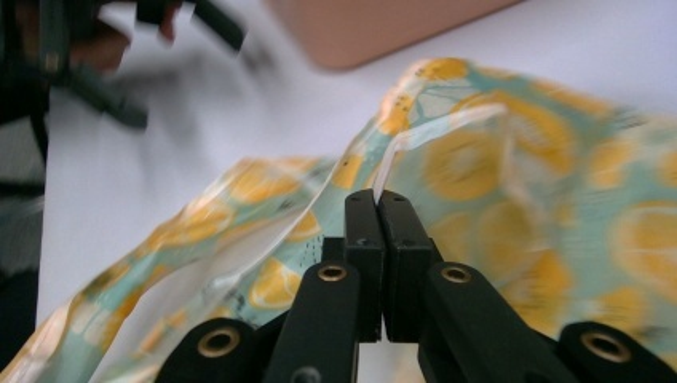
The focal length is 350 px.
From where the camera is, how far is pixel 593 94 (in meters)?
0.213

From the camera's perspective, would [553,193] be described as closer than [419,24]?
Yes

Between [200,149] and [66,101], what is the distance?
151 millimetres

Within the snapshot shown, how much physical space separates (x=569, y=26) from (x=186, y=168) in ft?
0.964

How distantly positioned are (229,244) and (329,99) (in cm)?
12.3

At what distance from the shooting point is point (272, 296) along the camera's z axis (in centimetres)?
15.7

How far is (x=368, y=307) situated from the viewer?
0.077 metres

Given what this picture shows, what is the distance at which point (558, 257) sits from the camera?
153mm

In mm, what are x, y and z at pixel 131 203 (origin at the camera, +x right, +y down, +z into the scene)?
(-128, 8, 214)

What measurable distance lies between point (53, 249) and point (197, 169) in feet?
0.304

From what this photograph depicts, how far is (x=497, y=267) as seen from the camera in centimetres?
15.2

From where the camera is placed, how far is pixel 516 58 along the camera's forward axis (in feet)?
0.799

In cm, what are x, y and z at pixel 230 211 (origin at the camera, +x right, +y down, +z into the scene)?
(-5.6, 1.1, 18.2)

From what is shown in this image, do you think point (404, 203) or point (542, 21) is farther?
point (542, 21)

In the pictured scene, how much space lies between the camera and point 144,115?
0.621 feet

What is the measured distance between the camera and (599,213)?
16.1 cm

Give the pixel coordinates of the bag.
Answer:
[513, 160]

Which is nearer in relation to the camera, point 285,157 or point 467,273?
point 467,273
